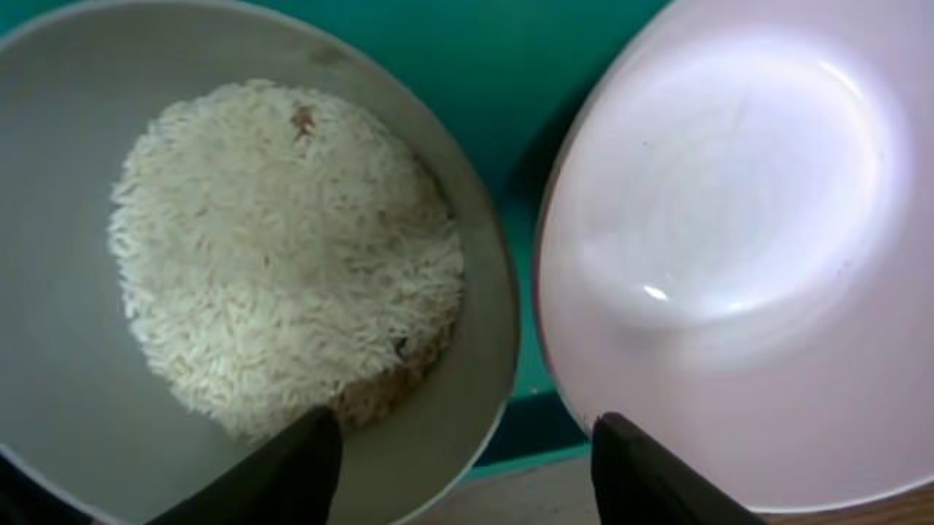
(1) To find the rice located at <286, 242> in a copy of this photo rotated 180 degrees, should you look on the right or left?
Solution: right
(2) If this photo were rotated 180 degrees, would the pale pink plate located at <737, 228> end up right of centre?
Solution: no
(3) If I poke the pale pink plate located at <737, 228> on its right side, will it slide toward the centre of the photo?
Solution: yes
